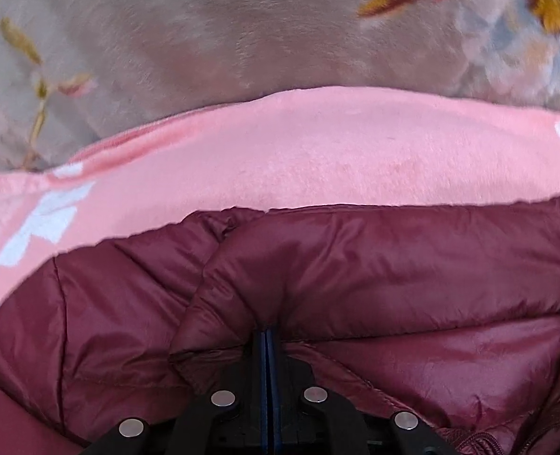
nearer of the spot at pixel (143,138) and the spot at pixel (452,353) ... the spot at pixel (452,353)
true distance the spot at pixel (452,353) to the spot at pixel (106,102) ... 296 mm
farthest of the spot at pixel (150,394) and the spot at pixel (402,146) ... the spot at pixel (402,146)
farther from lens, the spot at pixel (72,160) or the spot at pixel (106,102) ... the spot at pixel (72,160)
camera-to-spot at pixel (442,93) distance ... 238 mm
